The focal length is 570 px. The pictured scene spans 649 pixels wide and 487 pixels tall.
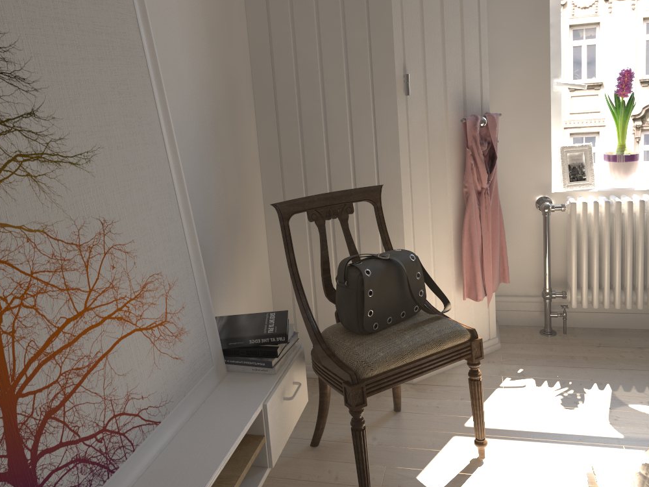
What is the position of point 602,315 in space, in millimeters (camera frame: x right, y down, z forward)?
(1383, 356, 2897)

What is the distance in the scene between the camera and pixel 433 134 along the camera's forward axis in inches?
93.4

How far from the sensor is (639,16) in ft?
8.94

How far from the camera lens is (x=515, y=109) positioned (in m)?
2.75

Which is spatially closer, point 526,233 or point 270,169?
point 270,169

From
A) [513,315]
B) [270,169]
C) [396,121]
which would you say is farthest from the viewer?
[513,315]

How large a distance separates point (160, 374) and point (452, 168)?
1.53 metres

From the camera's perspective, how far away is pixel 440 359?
1.85 meters

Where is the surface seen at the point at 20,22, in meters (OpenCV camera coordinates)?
(-0.60, -0.44, 1.09)

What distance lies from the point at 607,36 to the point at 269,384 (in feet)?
7.87

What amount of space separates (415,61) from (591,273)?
1356mm

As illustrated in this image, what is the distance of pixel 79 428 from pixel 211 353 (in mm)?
557

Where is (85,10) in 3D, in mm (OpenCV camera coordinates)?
(-557, -542, 1287)

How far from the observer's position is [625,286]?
2725mm

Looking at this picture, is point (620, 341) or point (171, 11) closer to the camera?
point (171, 11)

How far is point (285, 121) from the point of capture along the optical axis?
2.38m

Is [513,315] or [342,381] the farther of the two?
[513,315]

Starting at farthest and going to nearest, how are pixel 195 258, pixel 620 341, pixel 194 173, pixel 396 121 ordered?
1. pixel 620 341
2. pixel 396 121
3. pixel 194 173
4. pixel 195 258

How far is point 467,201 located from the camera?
2.45m

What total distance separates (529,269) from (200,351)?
191 centimetres

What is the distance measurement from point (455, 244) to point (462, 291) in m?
0.22

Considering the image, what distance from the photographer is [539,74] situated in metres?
2.68

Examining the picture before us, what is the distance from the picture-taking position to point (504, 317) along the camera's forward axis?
3024 millimetres
